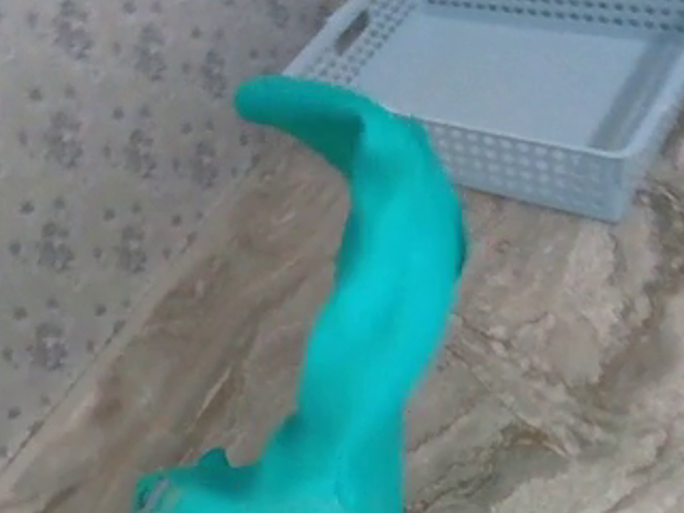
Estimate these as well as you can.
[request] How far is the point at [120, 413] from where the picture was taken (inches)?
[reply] 26 inches
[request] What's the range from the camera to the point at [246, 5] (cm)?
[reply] 81 centimeters
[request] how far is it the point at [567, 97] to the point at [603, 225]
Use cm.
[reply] 16 centimeters
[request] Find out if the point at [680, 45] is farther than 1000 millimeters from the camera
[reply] no
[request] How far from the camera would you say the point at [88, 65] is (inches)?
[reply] 26 inches
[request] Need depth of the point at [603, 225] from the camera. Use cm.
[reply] 69 centimeters
